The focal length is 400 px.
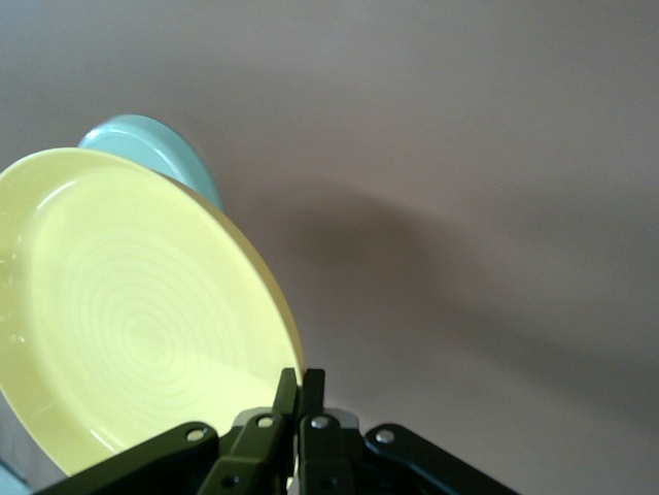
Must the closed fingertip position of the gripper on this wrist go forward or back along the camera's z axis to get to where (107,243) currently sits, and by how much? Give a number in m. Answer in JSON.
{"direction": "forward", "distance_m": 0.029}

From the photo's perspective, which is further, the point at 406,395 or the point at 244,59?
the point at 406,395

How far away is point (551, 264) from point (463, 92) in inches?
4.71

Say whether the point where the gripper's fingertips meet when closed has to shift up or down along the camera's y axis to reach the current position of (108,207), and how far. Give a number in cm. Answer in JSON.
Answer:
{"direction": "up", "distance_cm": 7.9}

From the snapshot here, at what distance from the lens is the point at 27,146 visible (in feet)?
1.358

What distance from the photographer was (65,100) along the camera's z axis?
370mm

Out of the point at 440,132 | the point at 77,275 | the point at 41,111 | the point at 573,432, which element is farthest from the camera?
the point at 41,111

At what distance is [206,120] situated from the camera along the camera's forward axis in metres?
0.315

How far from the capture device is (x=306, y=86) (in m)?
0.274

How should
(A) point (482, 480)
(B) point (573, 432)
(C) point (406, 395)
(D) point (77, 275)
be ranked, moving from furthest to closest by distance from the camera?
(C) point (406, 395), (B) point (573, 432), (D) point (77, 275), (A) point (482, 480)

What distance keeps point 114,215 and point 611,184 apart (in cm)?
26.3

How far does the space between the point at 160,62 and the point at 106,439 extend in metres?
0.274

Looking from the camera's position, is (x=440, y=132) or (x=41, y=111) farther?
(x=41, y=111)

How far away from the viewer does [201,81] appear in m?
0.306

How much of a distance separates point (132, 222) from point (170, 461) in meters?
0.117

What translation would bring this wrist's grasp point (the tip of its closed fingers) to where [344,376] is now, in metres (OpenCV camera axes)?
(0.021, 0.051, 0.182)

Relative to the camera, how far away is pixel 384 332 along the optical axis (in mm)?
315

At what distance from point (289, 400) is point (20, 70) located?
0.439 meters

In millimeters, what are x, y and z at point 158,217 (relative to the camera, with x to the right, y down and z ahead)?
(-77, -14, 175)

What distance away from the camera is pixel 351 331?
327 millimetres

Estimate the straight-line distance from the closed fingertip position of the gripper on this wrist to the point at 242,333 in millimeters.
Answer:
39

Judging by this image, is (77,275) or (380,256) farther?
(380,256)

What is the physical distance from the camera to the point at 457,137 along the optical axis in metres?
0.247

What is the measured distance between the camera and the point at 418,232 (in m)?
0.277

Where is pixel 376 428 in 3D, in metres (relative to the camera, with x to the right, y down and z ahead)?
(0.013, 0.051, 0.114)

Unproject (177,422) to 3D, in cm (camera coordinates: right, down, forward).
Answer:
(-8.3, 9.3, 21.2)

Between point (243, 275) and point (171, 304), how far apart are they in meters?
0.050
